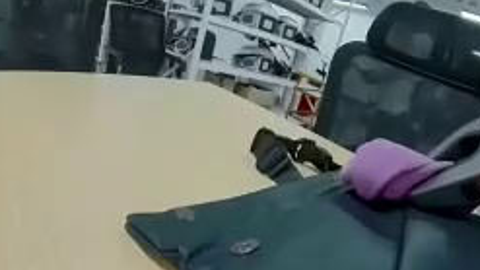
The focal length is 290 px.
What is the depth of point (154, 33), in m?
2.241
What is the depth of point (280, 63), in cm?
307.9
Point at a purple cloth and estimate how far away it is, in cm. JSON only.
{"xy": [383, 168], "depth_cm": 26.4}
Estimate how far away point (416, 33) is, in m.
0.642
